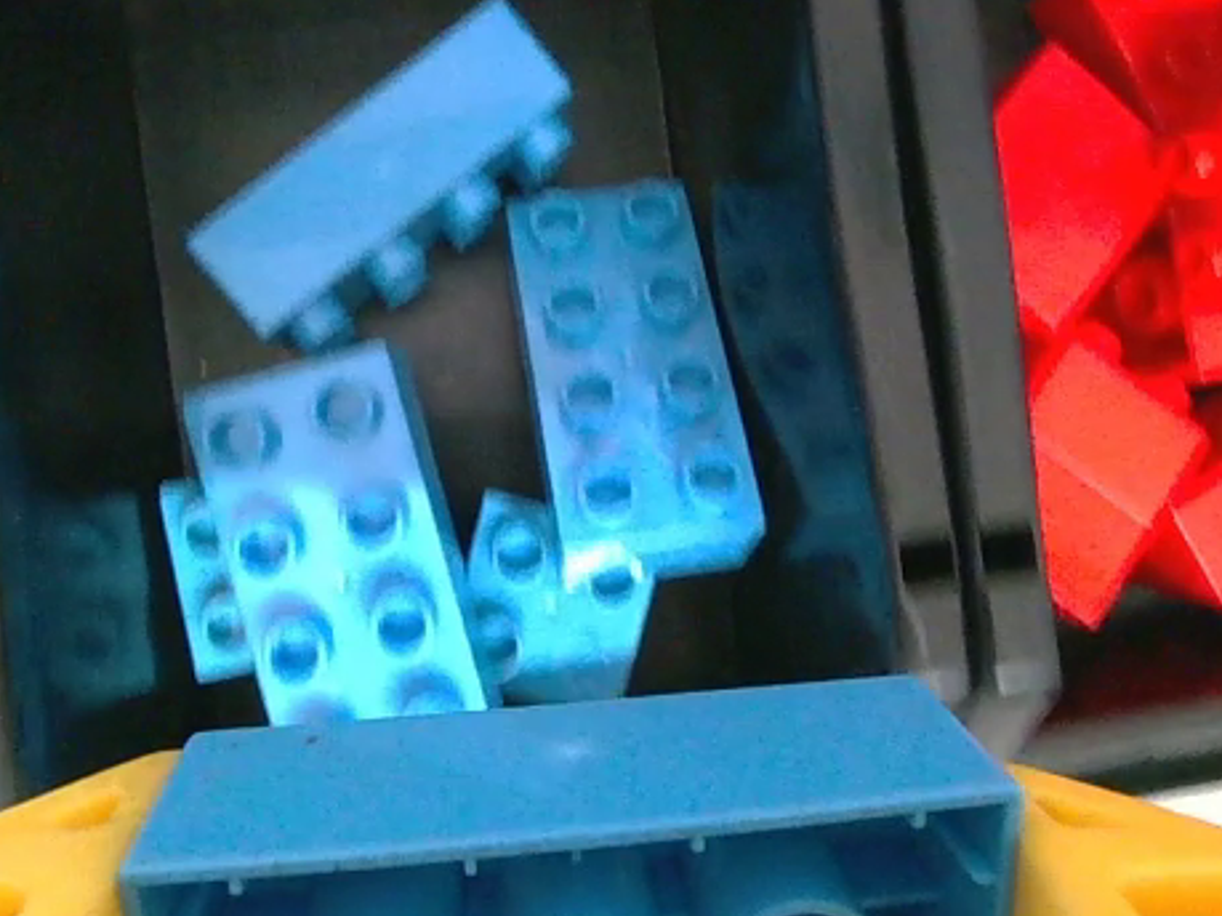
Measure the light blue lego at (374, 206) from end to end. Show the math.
Physical span ≈ 6.2 cm
Endpoints: (239, 312), (555, 66)
Span in the image = √((555 − 239)² + (312 − 66)²) = 400 px
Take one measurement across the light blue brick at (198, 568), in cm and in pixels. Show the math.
Physical span ≈ 3.4 cm
Endpoints: (177, 479), (226, 678)
Span in the image = √((226 − 177)² + (678 − 479)²) = 205 px
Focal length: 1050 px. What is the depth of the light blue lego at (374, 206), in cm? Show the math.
Depth = focal length × physical span / span in the image = 1050 × 6.2 / 400 = 16.3 cm
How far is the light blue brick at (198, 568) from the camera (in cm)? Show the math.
Depth = focal length × physical span / span in the image = 1050 × 3.4 / 205 = 17.4 cm
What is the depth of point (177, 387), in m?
0.191
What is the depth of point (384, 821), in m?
0.075
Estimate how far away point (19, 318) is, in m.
0.131
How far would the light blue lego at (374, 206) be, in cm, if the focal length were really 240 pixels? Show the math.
Depth = focal length × physical span / span in the image = 240 × 6.2 / 400 = 3.7 cm
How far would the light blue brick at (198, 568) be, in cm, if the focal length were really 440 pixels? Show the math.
Depth = focal length × physical span / span in the image = 440 × 3.4 / 205 = 7.3 cm
